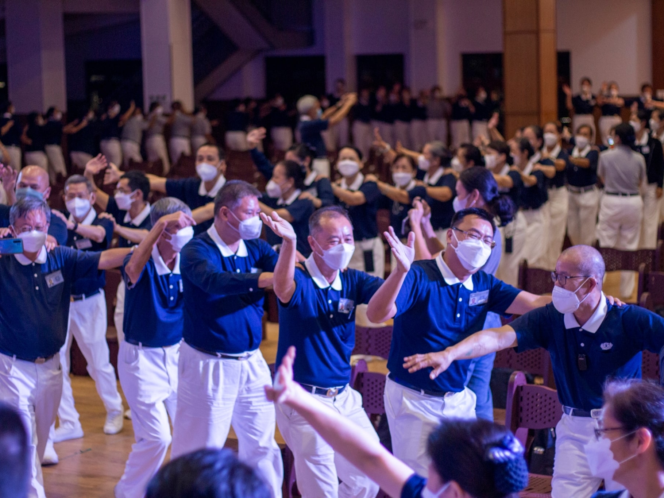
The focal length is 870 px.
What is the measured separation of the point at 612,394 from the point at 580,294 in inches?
40.8

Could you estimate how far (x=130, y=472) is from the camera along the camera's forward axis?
463cm

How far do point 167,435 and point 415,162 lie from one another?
30.3 feet

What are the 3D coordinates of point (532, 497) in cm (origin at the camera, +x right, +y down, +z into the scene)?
(85, 106, 373)

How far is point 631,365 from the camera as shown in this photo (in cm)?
378

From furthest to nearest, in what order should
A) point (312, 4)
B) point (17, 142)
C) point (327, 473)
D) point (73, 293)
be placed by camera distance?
1. point (312, 4)
2. point (17, 142)
3. point (73, 293)
4. point (327, 473)

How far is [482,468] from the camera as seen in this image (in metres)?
2.14

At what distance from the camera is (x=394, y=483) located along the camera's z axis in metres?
2.34

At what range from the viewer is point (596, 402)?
3726 mm

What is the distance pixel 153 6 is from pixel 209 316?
49.7 ft

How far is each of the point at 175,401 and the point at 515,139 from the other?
20.4ft

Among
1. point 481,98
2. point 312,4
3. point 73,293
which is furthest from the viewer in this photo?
point 312,4

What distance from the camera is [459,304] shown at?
4.08m

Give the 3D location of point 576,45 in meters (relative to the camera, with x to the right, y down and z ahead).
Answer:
(6.25, -5.22, 22.40)

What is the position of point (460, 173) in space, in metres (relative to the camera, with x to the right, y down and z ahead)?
(0.87, -0.51, 5.91)

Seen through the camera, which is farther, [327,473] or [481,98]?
[481,98]

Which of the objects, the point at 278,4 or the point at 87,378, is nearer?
the point at 87,378

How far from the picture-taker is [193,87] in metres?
24.3

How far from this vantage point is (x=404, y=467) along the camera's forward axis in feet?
7.80

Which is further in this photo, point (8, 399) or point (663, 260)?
point (663, 260)

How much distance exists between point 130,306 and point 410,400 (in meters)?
1.83

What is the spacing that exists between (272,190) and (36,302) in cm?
310

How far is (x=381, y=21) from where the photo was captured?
23825mm
